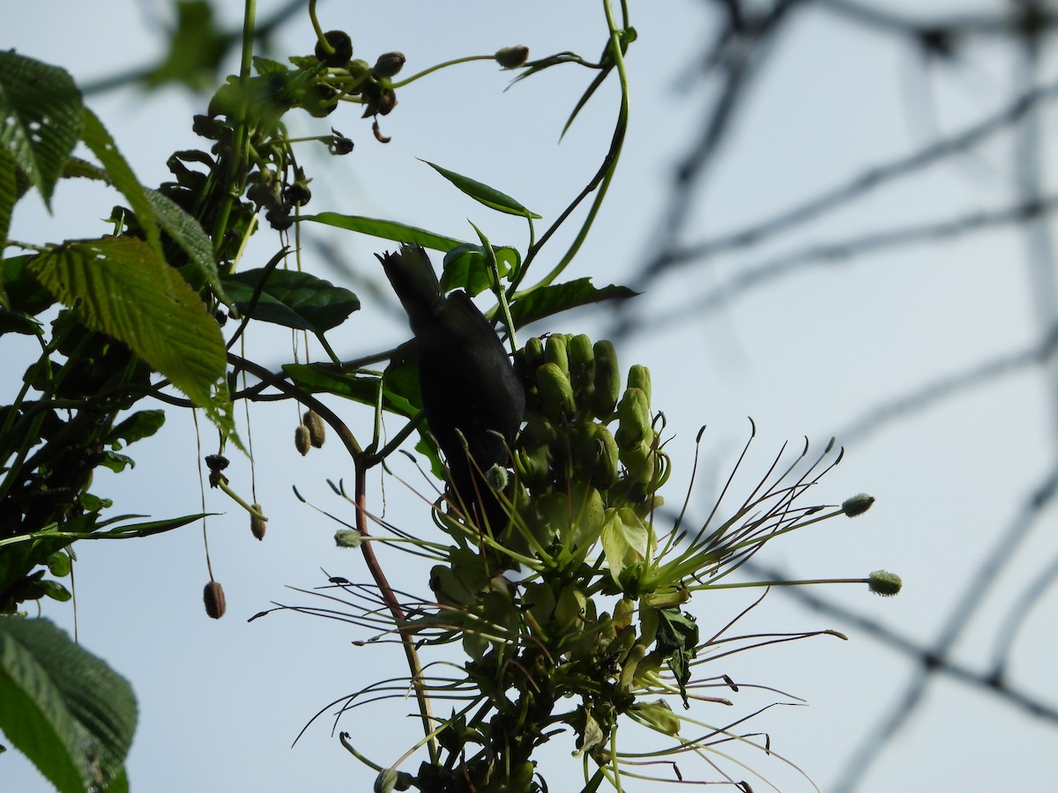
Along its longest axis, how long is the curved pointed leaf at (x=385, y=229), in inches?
approx. 2.8 in
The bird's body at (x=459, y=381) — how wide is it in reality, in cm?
approx. 3.7 cm
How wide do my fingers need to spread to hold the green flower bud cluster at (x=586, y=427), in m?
approx. 0.058 m
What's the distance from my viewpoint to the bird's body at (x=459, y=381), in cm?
approx. 67.4 cm
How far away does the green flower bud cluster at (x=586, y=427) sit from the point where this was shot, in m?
approx. 0.692 m
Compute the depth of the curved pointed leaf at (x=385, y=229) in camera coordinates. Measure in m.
approx. 0.759 m
